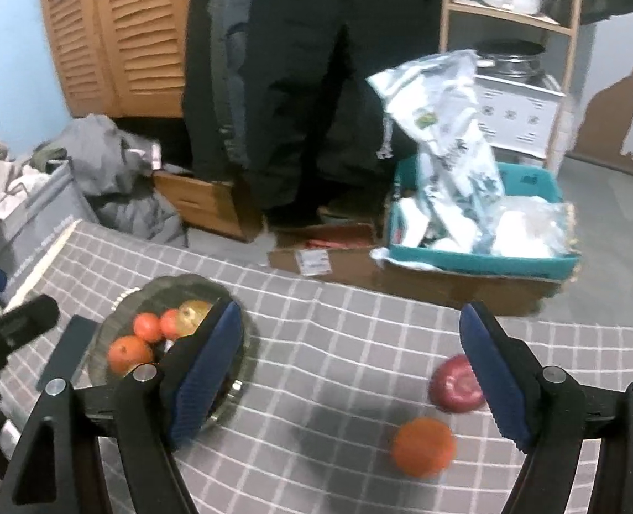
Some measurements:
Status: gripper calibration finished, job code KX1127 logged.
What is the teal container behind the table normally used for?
Holding or storing things
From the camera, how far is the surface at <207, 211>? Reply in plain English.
Around 1002 mm.
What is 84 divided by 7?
It is 12
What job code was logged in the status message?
KX1127
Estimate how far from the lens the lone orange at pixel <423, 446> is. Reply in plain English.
Its depth is about 283 mm.
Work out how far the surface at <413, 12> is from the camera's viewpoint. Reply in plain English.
Roughly 524 mm.
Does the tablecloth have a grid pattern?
Yes, it does
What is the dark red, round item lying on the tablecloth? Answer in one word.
Apple
